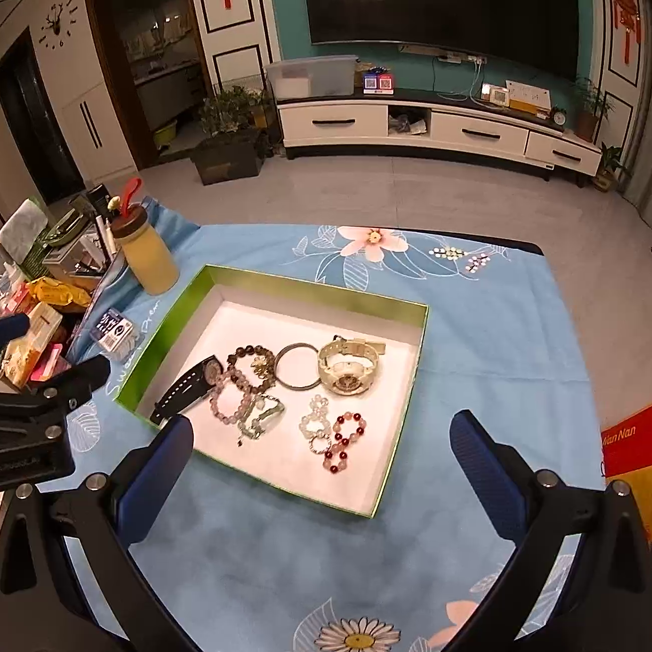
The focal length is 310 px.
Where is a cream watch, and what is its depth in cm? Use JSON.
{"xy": [346, 379], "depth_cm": 30.8}
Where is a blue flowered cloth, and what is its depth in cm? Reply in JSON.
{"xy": [254, 566], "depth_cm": 22.4}
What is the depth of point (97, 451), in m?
0.299
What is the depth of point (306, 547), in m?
0.235
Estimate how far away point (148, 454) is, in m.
0.080
